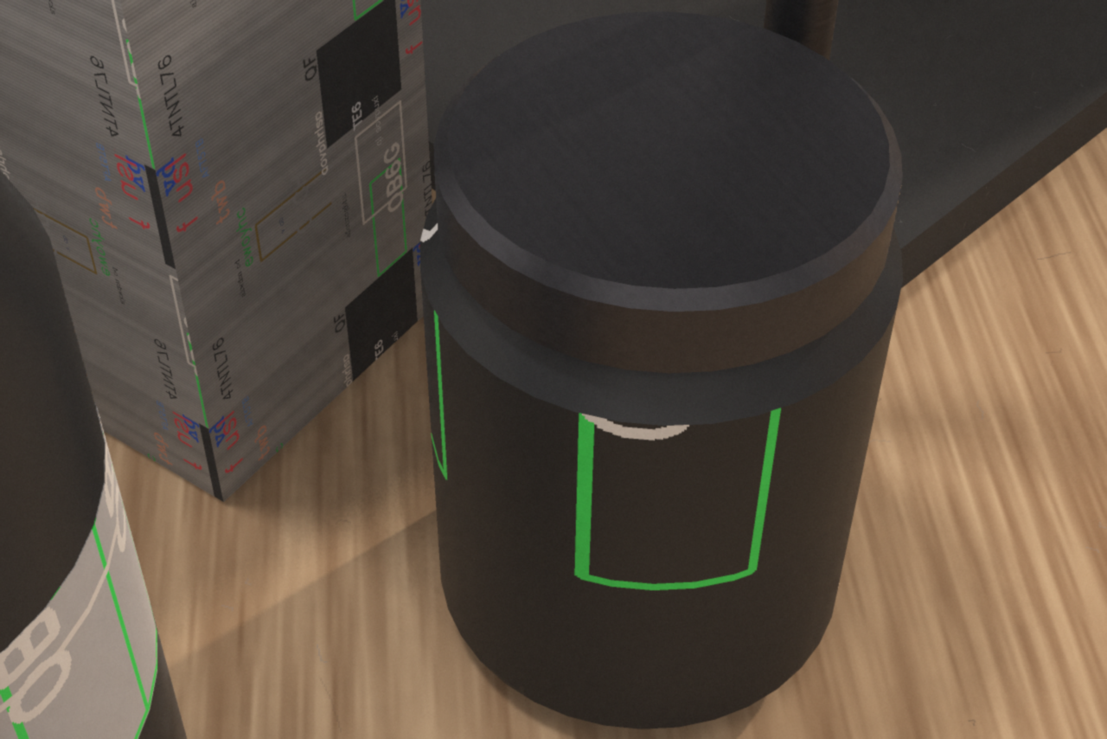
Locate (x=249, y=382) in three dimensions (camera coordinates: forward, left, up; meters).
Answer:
(0.304, 0.054, -0.002)

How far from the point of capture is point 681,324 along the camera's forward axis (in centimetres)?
21.4

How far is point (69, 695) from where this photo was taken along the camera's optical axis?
0.548 feet

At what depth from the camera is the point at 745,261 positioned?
0.707 ft

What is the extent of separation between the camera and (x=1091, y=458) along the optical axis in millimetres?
324

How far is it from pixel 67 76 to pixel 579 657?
11.8 centimetres

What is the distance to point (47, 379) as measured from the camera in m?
0.149

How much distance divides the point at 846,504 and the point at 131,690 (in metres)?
0.120

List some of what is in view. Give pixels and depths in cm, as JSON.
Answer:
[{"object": "jar", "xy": [654, 358], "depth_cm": 21.8}]

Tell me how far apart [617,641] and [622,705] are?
0.017m

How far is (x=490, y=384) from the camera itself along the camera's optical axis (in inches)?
9.11

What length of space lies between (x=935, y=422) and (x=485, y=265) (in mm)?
139

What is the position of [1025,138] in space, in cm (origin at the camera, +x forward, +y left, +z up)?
(37.1, -10.2, 5.0)

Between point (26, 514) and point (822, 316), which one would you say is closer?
point (26, 514)

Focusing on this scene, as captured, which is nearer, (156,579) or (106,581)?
(106,581)

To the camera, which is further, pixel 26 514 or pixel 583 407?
pixel 583 407

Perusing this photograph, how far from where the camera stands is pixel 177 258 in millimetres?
272

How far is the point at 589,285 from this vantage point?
0.213 meters
